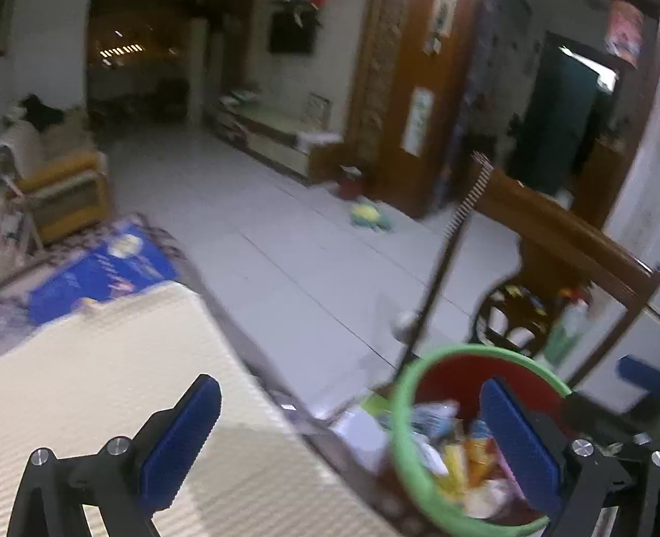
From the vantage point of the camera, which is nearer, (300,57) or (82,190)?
(82,190)

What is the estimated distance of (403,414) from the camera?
269mm

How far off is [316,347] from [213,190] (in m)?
1.66

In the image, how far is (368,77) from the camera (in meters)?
2.12

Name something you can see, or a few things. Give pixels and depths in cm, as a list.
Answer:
- pale tiled floor (272,230): 200.5 cm
- cream ribbed mat (88,409): 27.0 cm
- blue box (103,267): 44.7 cm
- carved wooden chair (561,240): 44.7 cm

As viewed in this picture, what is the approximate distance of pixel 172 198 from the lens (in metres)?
2.23

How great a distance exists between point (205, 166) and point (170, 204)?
76.9cm

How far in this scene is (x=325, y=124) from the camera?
2.68m

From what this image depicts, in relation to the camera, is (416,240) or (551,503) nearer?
(551,503)

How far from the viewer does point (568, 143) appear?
269.9 cm

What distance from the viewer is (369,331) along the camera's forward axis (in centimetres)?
143.2

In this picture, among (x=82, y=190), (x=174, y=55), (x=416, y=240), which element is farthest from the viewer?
(x=174, y=55)

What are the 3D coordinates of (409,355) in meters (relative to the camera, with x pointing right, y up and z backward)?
(0.183, -0.200, -0.715)

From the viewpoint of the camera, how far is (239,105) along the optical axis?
324.0 cm

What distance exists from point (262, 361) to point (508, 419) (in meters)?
0.34

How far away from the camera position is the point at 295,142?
99.68 inches

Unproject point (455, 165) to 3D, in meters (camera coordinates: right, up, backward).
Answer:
(0.971, 0.826, -2.318)

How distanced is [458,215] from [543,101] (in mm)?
3573
